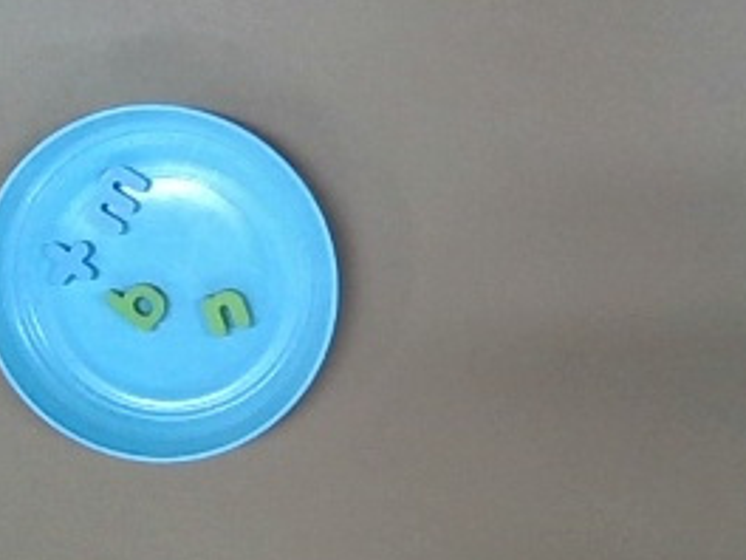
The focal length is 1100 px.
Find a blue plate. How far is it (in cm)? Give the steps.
Location: (159, 261)
Edge pixels: (158, 106), (158, 459)
Size in the image = 459 - 106 = 353 px
Real size ~ 19.8 cm
Depth = focal length * real size / size in the image = 1100 * 19.8 / 353 = 61.7 cm
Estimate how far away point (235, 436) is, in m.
0.612
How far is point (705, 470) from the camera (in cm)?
63.6
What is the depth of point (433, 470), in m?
0.637
